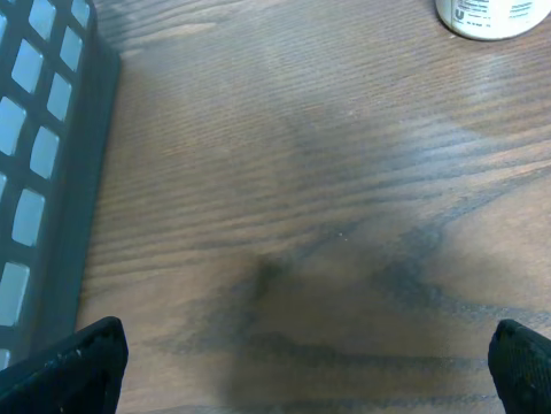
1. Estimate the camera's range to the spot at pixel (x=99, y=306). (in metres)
Looks like 0.217 m.
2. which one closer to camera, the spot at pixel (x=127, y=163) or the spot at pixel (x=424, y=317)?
That would be the spot at pixel (x=424, y=317).
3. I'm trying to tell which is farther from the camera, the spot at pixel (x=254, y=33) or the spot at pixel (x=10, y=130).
the spot at pixel (x=254, y=33)
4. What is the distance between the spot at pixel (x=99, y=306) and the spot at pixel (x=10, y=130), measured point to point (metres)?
The distance is about 0.100 m.
